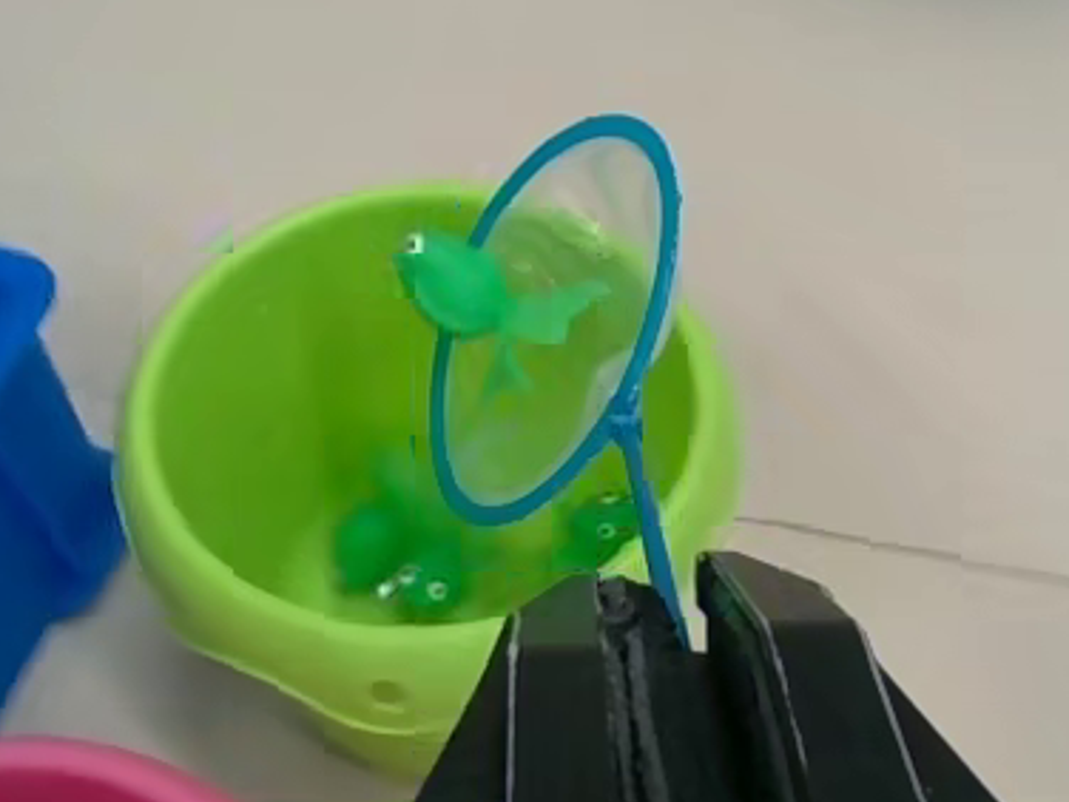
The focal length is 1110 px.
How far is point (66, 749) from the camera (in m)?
0.17
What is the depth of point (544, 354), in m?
0.21
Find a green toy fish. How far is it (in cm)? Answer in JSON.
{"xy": [456, 280], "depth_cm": 19.8}
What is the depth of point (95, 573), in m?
0.29
